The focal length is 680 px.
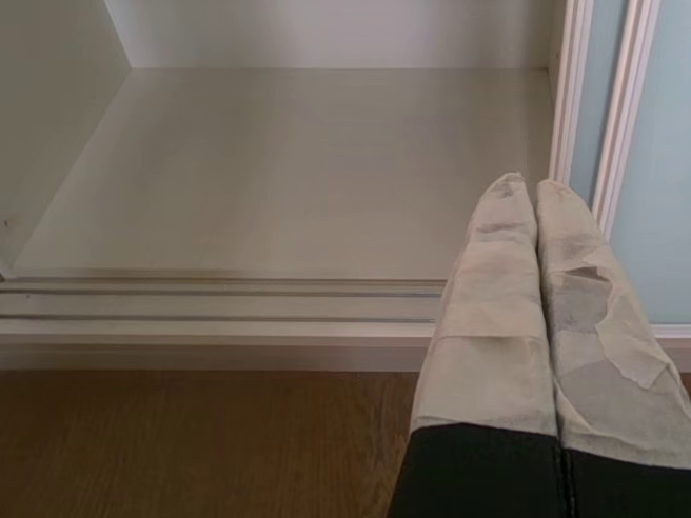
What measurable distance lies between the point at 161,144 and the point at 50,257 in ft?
0.831

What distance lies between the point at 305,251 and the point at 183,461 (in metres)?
0.308

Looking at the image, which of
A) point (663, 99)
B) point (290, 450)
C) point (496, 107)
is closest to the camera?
point (663, 99)

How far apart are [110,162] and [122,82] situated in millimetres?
206

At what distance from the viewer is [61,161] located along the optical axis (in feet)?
3.615

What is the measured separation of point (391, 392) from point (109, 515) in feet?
1.157

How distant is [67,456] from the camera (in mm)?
895

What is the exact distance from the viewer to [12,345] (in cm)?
95.2

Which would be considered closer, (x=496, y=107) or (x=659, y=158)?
(x=659, y=158)

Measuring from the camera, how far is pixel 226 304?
0.927 meters

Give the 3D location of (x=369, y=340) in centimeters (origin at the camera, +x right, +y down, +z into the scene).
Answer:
(3.2, 10.4, 87.4)

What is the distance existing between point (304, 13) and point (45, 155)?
0.468 meters

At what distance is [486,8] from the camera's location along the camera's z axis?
1.131 m

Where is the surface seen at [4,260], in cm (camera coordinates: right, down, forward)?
(-44.6, 0.1, 98.9)

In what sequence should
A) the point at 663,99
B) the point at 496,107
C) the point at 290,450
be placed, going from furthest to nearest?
the point at 496,107 > the point at 290,450 > the point at 663,99

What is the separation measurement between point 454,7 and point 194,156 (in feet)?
1.639

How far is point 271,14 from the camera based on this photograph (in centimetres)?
119.6

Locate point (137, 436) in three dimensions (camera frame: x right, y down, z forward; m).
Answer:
(-0.252, 0.219, 0.901)

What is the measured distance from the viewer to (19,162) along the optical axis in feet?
3.314

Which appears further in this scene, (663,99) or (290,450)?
(290,450)

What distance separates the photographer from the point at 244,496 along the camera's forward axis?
83.2 cm

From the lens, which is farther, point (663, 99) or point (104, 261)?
point (104, 261)

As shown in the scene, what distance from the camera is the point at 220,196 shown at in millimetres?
1061
